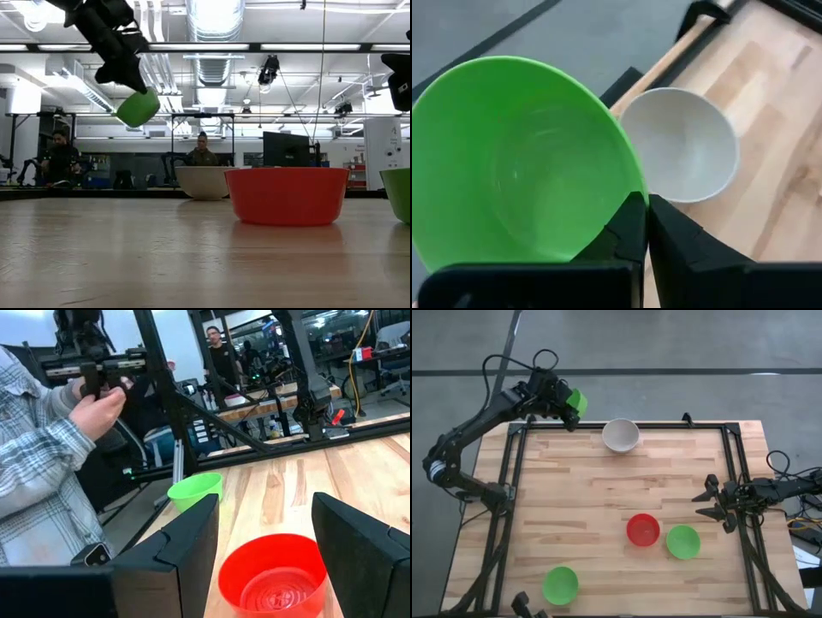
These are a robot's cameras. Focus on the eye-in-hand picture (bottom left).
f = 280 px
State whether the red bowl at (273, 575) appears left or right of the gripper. Easy: right.
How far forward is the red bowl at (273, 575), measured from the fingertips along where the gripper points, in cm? 18.4 centimeters more.
